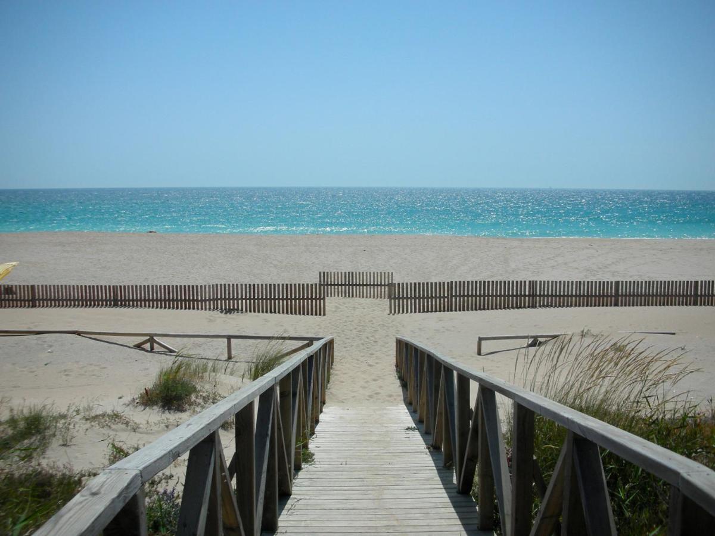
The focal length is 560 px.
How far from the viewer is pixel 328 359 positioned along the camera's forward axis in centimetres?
1112

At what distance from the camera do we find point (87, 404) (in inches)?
268

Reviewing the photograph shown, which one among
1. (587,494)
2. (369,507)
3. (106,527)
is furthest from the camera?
(369,507)

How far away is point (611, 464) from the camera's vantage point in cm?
340

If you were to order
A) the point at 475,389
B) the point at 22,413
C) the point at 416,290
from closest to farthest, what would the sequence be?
the point at 22,413 < the point at 475,389 < the point at 416,290

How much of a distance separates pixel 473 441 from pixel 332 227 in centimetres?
6255

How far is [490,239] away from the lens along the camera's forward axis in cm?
3994

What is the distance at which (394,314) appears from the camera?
18.5 metres

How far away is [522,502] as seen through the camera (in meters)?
2.77

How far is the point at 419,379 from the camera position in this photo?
7.07 meters

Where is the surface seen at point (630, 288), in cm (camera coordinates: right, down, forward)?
(930, 70, 1905)

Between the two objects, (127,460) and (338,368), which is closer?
(127,460)

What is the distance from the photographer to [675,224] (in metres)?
68.2

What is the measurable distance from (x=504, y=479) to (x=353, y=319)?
14585mm

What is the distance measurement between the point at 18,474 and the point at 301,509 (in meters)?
1.71

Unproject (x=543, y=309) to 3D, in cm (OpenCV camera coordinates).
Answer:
(625, 141, 1878)

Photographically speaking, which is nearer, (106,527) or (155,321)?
(106,527)

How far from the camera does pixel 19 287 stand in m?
18.7

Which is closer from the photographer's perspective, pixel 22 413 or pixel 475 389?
pixel 22 413

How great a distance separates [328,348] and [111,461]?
680cm

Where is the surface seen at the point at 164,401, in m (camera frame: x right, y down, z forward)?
(-2.37, 1.63, 6.86)

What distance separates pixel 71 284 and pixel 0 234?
2407 centimetres

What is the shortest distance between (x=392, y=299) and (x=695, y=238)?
142ft
